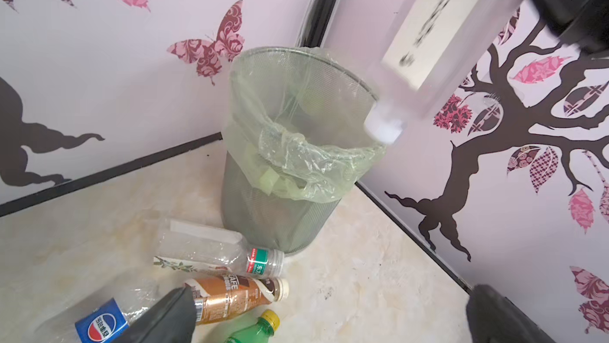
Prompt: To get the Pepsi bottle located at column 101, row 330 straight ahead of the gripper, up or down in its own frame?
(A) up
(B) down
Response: B

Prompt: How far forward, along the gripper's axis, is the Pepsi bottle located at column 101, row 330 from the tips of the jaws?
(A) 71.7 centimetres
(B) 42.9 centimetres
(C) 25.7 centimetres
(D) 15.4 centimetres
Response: D

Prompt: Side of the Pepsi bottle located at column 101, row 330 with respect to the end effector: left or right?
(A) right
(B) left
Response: B

